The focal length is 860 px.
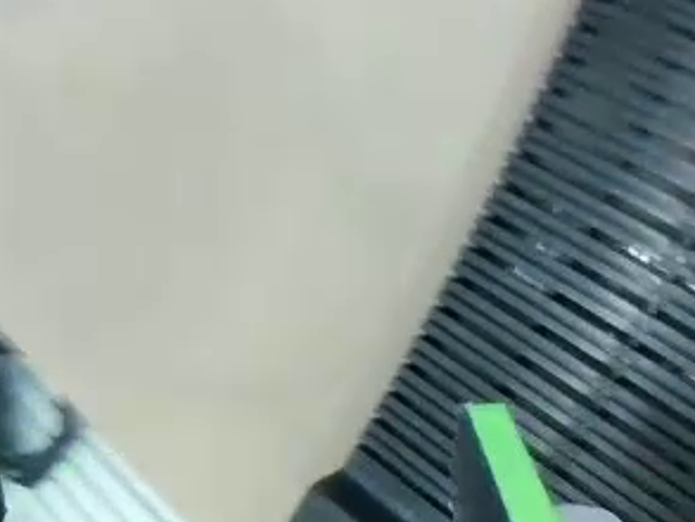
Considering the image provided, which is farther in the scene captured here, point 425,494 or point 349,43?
point 349,43

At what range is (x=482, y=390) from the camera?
0.378 metres

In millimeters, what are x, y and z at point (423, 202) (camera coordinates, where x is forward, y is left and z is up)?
(425, -38, 28)

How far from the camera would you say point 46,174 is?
579mm

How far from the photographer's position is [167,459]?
502mm

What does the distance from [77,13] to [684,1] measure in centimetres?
42.0

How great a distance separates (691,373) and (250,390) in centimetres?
24.2

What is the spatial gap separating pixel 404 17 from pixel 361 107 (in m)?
0.053

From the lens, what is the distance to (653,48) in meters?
0.346

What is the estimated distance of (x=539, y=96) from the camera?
374 millimetres

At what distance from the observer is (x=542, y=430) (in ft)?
1.185

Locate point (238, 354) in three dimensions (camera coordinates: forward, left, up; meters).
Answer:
(0.480, 0.061, -0.053)

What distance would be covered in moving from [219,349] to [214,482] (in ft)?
0.255

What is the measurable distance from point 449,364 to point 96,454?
0.466 m

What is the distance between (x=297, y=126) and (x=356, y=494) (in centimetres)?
20.0

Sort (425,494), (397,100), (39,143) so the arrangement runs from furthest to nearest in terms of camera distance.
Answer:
(39,143) → (397,100) → (425,494)

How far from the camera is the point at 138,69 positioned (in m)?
0.535

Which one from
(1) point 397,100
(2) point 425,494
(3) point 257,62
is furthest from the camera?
(3) point 257,62

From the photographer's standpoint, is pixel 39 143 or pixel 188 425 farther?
pixel 39 143

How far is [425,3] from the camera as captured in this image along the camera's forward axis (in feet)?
1.407

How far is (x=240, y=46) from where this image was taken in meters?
0.492

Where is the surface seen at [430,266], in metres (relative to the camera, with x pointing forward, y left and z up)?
(0.421, -0.041, -0.003)

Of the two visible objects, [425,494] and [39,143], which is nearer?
[425,494]
